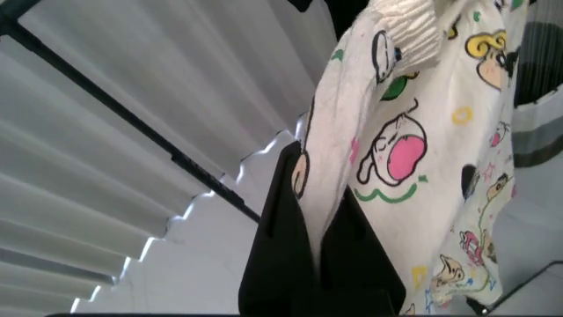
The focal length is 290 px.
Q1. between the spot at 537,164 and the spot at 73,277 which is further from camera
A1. The more distant is the spot at 73,277.

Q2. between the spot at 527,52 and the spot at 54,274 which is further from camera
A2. The more distant is the spot at 54,274.

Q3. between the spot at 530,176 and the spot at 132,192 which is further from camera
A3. The more distant is the spot at 132,192.

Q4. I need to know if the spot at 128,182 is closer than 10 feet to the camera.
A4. yes

